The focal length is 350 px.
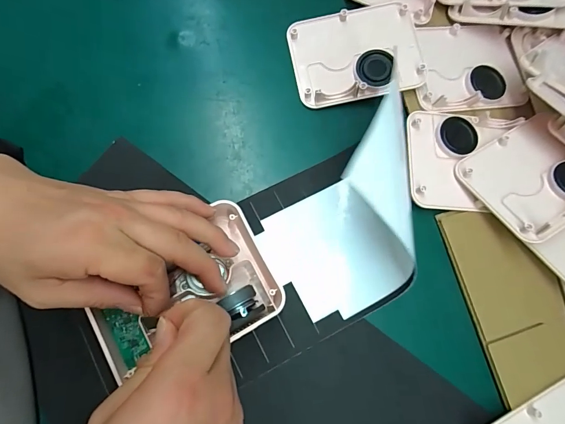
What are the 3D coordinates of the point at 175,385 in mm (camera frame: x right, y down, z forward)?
(-49, 80, 163)

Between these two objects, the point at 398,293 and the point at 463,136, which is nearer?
the point at 398,293

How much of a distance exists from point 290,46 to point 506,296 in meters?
0.32

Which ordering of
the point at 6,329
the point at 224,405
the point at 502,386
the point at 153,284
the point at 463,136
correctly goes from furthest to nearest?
1. the point at 463,136
2. the point at 502,386
3. the point at 6,329
4. the point at 153,284
5. the point at 224,405

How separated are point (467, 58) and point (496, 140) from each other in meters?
0.10

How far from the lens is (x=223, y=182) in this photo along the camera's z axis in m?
0.33

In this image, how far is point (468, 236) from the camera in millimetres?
328

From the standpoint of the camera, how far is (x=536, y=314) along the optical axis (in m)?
0.32

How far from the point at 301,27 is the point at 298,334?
0.30 metres

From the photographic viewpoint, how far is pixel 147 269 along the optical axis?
0.21 metres

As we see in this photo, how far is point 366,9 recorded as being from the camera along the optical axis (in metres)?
0.36

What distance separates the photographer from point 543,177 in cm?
32.1

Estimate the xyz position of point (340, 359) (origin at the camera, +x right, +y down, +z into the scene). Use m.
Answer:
(0.049, 0.124, 0.298)

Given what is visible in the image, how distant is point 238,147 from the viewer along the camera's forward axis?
33.6 cm

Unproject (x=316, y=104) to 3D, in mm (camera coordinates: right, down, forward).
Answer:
(33, -105, 347)

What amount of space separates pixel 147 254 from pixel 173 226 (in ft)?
0.09

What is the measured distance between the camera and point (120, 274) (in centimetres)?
20.5

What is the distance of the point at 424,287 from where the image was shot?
0.32m

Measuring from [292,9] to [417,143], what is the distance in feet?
0.61

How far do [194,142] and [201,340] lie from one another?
209mm

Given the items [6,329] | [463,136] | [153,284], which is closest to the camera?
[153,284]

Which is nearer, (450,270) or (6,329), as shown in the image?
(6,329)

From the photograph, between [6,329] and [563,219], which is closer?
[6,329]
